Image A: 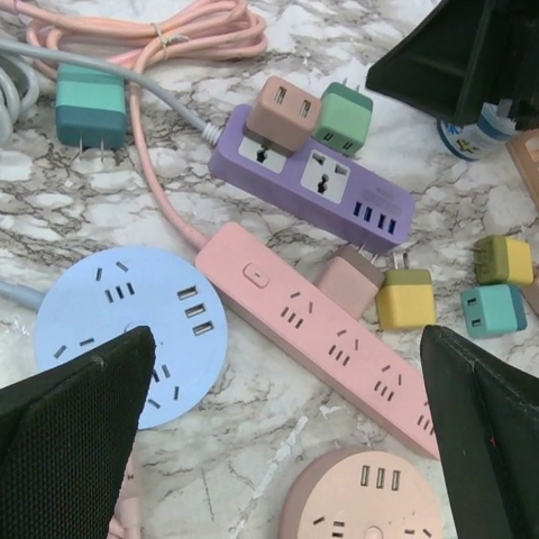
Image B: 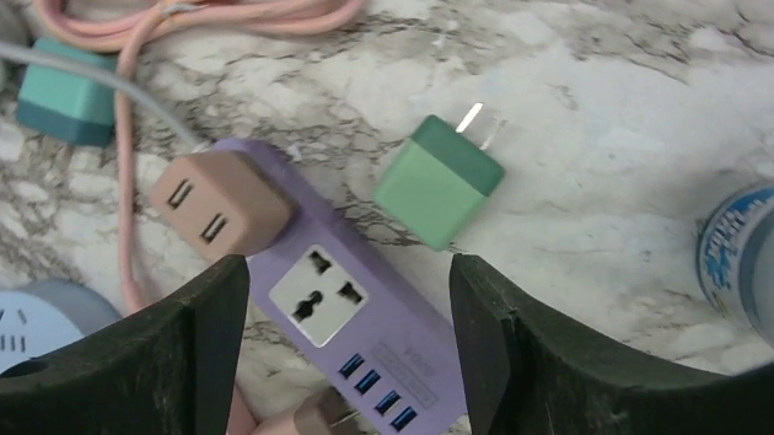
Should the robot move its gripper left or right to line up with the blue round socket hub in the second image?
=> Left.
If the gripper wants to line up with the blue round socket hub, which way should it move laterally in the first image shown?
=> Left.
